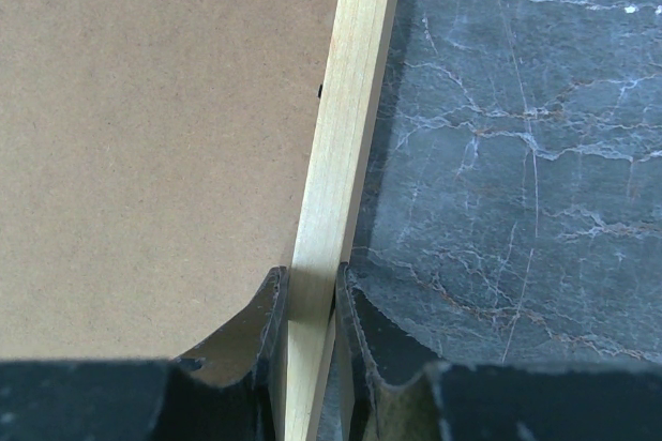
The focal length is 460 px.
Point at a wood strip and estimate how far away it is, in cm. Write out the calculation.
Location: (366, 19)
Edges: (300, 216), (353, 225)
Size in the image = sqrt((353 - 300)^2 + (225 - 216)^2) = 54 px
Actual size: about 1.7 cm
Depth = focal length * actual size / size in the image = 460 * 1.7 / 54 = 14.5 cm
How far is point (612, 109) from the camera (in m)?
0.13
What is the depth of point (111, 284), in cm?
17.7
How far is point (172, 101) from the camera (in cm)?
16.6
